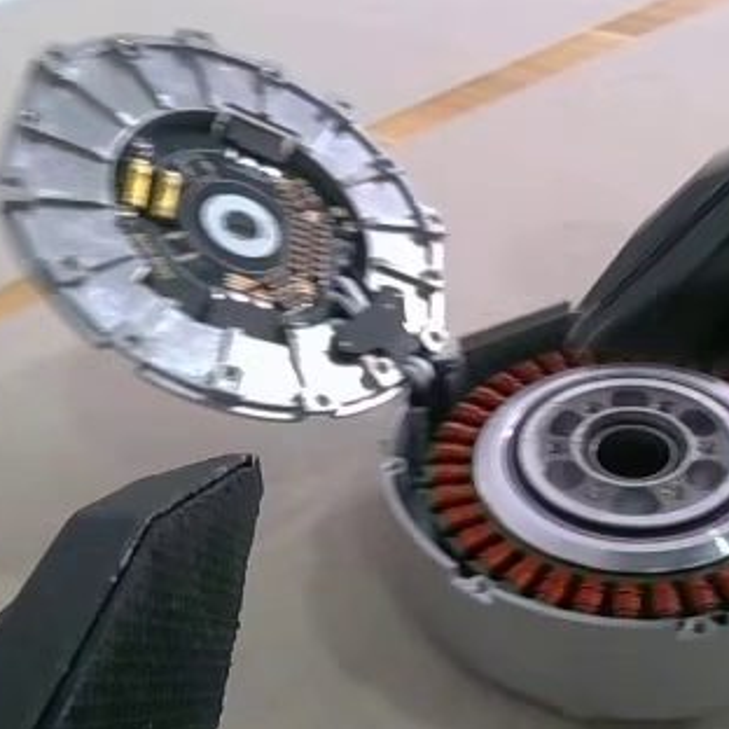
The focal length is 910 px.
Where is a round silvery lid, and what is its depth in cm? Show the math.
Location: (199, 209)
Opposite edges: (17, 116), (438, 349)
Span in pixels = √((438 − 17)² + (349 − 116)²) = 481 px
Actual span ≈ 8.9 cm
Depth = focal length × actual span / span in pixels = 910 × 8.9 / 481 = 16.8 cm
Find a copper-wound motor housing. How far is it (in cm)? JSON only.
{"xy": [636, 540], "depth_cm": 15.1}
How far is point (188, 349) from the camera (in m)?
0.161
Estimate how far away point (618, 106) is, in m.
0.362
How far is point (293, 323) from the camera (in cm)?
17.9
